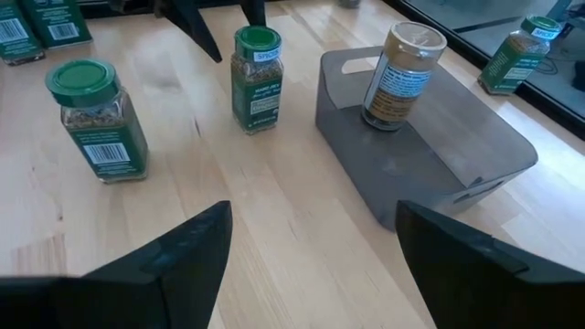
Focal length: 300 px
Q1. Would cropping away the left half of the photo leave the green-lidded jar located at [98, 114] in it? Return JSON.
A1. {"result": "no"}

Q2. To centre the green-lidded jar, which direction would be productive to pan, left or right? Return JSON.
A2. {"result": "left"}

